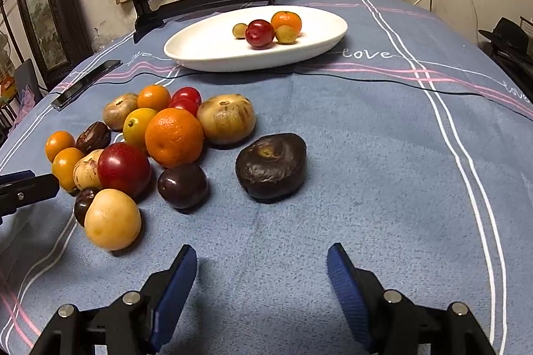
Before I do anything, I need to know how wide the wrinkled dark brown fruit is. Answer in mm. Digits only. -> 44
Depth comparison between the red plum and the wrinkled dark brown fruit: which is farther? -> red plum
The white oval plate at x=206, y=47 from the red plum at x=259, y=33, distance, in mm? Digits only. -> 101
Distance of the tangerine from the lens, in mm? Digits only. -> 285
